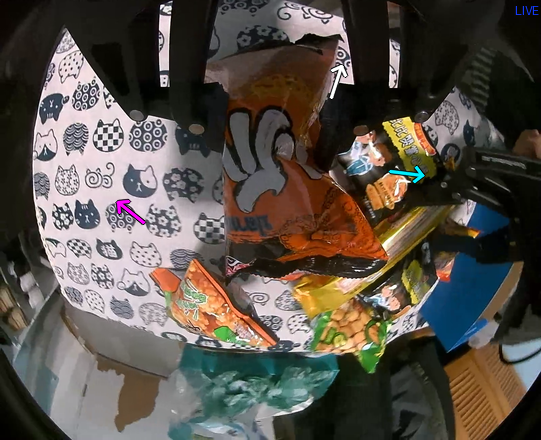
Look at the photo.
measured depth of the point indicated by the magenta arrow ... 172 millimeters.
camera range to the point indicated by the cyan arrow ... 147 millimeters.
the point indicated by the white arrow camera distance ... 131 millimeters.
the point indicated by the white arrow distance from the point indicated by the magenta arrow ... 249 millimeters.
